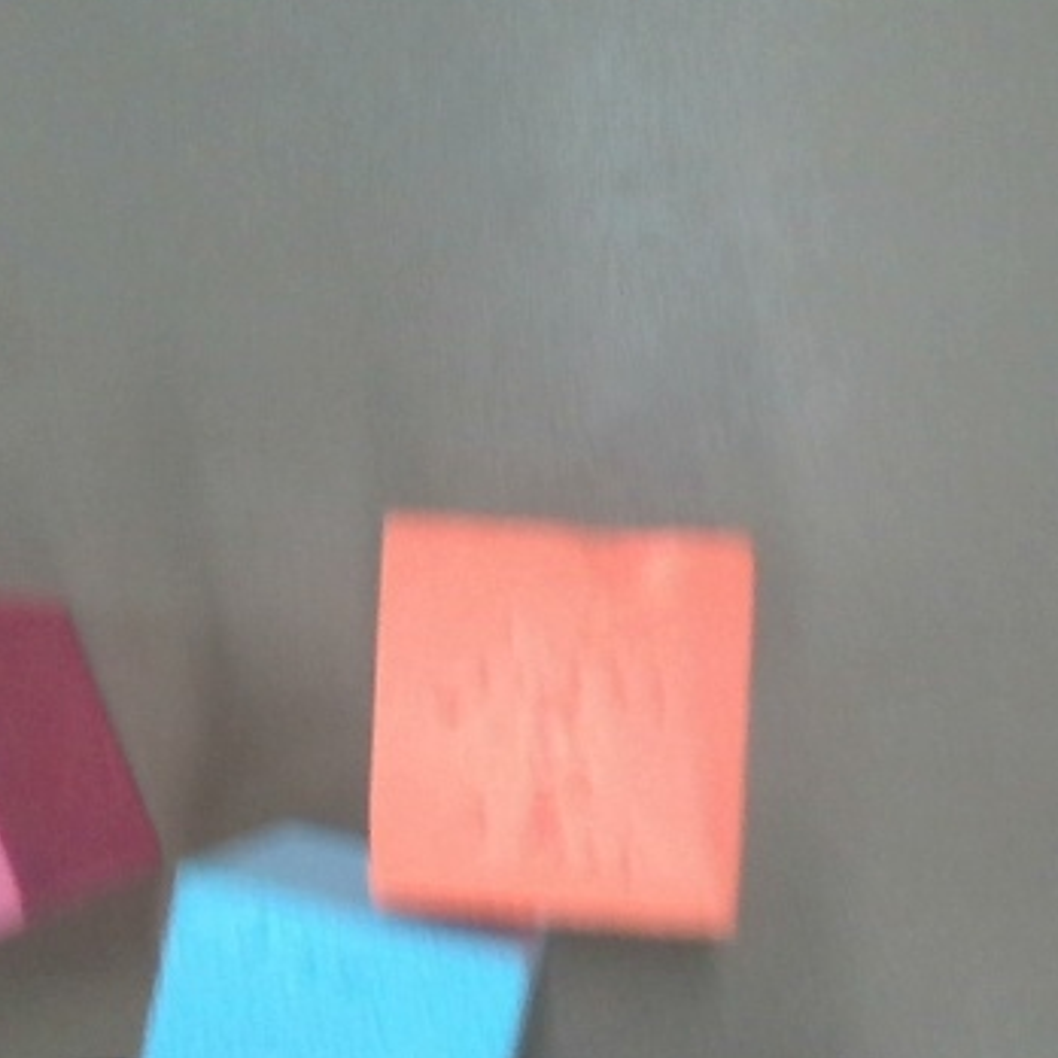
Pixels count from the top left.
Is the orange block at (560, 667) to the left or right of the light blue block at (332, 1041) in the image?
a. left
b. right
b. right
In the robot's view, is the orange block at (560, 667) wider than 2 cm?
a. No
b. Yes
b. Yes
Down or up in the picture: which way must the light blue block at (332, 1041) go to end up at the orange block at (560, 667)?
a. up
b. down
a. up
